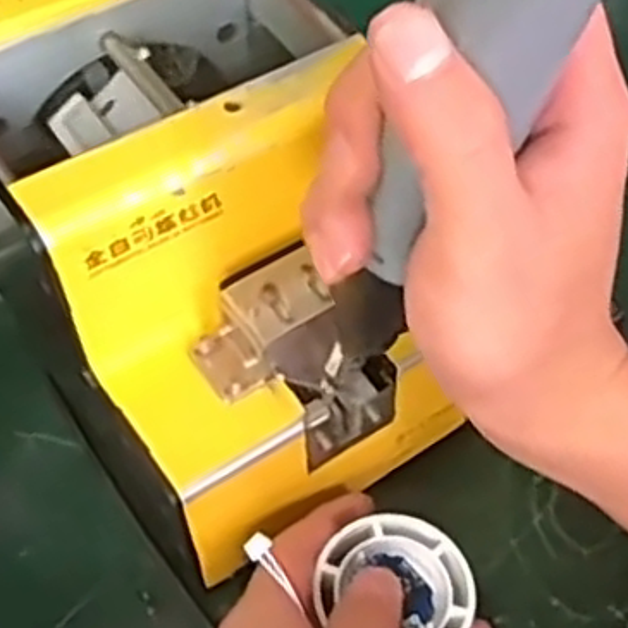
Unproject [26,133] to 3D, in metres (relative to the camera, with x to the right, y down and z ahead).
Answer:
(-0.098, -0.062, 0.368)

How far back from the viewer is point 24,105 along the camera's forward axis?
35.7 centimetres

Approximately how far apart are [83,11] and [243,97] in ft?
0.24

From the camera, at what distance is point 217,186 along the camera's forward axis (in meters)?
0.31

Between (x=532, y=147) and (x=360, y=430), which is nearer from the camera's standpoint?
(x=532, y=147)

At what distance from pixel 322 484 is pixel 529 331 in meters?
0.15

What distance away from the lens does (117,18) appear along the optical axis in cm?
35.7

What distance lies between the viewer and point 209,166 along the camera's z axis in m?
0.30

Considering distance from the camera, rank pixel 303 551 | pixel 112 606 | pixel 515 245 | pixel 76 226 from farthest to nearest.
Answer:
pixel 112 606 → pixel 303 551 → pixel 76 226 → pixel 515 245

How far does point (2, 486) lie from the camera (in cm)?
40.0

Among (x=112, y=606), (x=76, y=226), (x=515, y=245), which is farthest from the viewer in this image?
(x=112, y=606)

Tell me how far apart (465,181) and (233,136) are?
0.378 ft

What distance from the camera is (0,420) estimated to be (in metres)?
0.42

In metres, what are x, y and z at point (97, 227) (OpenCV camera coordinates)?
(-0.060, -0.024, 0.293)

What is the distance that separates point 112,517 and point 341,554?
0.337ft

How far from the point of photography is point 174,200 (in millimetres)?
303

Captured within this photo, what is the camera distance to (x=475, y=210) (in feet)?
0.69

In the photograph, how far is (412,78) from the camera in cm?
20.6

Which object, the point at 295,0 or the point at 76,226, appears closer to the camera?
the point at 76,226

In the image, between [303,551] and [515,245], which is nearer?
[515,245]

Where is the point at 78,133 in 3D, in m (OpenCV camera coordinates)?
(-0.076, -0.059, 0.349)

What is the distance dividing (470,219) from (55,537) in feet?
0.79

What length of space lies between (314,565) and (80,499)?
0.11 metres
